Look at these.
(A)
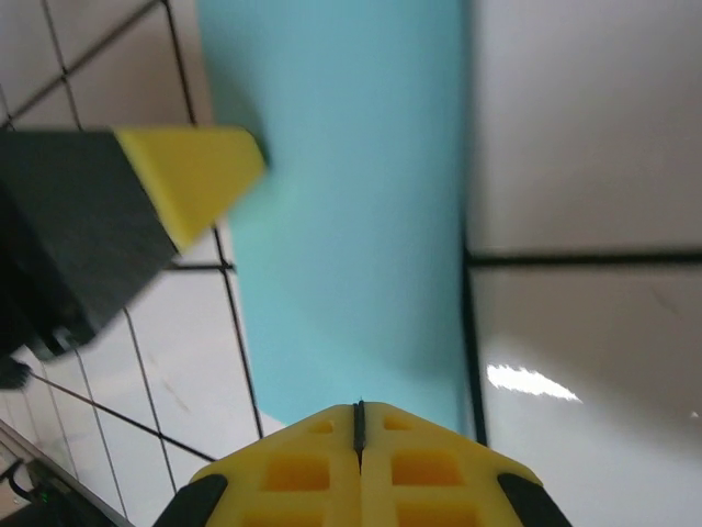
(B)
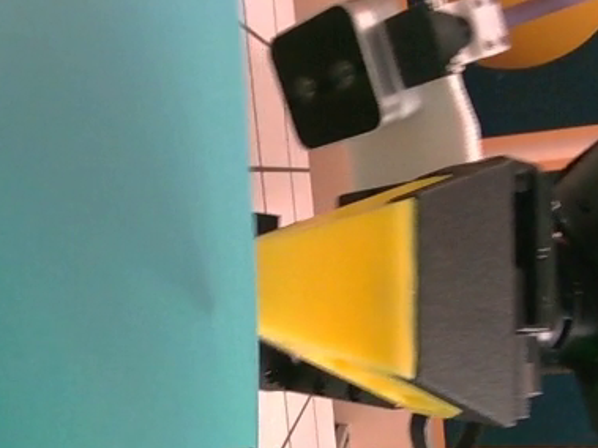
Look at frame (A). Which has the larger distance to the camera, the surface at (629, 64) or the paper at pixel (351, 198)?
The paper at pixel (351, 198) is the more distant one.
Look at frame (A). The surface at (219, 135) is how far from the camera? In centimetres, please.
Estimated at 12.7 centimetres.
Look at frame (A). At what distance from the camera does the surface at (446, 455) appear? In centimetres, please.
I'd say 6.9 centimetres.
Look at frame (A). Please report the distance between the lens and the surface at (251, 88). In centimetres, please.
It's roughly 13.7 centimetres from the lens.
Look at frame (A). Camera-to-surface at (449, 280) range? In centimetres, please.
It's 11.1 centimetres away.
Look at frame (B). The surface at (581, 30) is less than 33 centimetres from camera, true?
no
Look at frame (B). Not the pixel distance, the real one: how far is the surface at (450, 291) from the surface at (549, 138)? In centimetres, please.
The distance is about 60.3 centimetres.
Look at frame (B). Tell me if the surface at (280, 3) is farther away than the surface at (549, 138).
no
